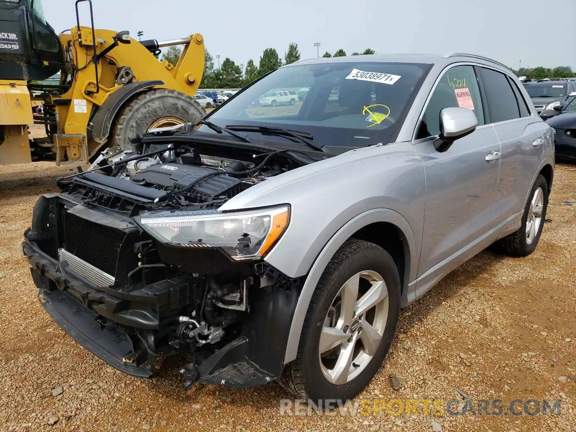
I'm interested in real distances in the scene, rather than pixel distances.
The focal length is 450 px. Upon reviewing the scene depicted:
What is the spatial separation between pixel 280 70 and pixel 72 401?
2.78 m

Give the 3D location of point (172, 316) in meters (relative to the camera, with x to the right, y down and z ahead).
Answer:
(-0.49, 0.43, 1.94)

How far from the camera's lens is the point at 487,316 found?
10.9 ft

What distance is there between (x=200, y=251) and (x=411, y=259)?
1.29m

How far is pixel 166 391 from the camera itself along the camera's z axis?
2439mm

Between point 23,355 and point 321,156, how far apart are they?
219cm

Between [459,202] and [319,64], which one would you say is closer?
[459,202]

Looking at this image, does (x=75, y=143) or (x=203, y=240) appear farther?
(x=75, y=143)

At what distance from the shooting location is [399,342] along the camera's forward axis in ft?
9.61

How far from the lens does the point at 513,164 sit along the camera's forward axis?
3545 mm

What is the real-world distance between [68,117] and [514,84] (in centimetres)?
593

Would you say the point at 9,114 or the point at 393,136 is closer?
the point at 393,136

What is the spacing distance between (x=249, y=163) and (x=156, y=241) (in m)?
0.96

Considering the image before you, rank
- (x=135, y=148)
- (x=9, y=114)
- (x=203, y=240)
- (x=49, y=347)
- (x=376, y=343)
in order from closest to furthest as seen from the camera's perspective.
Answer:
(x=203, y=240)
(x=376, y=343)
(x=49, y=347)
(x=135, y=148)
(x=9, y=114)

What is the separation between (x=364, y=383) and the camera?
241 centimetres

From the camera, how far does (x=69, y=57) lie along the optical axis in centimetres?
686

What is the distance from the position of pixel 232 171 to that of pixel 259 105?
1095mm

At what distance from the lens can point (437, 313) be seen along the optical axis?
3.34m

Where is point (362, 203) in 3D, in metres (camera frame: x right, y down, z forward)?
(0.35, -0.06, 2.12)

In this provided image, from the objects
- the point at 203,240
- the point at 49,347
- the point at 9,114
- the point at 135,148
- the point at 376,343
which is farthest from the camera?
the point at 9,114

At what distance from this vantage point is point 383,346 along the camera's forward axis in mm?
2516

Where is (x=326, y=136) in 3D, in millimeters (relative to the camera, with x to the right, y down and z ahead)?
(229, -471, 2699)

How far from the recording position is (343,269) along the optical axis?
2.06 metres
